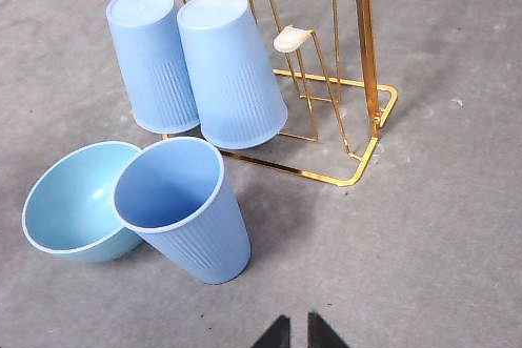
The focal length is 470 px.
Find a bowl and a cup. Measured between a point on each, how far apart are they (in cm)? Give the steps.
Bowl: pixel (69, 219), depth: about 45.1 cm
Cup: pixel (242, 110), depth: about 40.0 cm
Difference in the image plane: about 19.2 cm
Depth difference = 45.1 - 40.0 = 5.1 cm
Total distance = sqrt(difference in the image plane^2 + depth difference^2) = sqrt(19.2^2 + 5.1^2) = 19.9 cm
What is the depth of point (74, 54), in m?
0.659
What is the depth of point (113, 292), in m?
0.421
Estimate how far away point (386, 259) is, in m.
0.381
